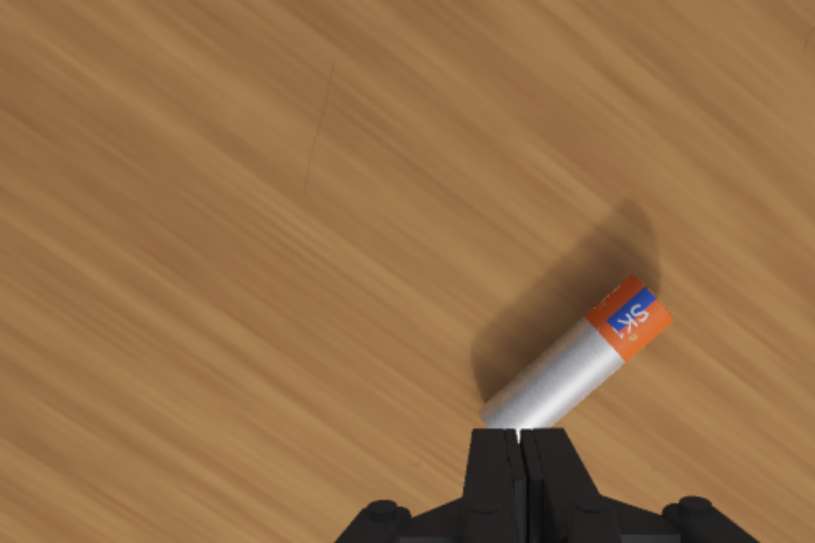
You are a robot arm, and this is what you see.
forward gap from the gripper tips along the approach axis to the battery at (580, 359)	10.1 cm
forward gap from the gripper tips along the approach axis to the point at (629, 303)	10.3 cm
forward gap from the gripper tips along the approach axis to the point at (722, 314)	12.3 cm
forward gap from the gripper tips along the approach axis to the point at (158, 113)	12.2 cm
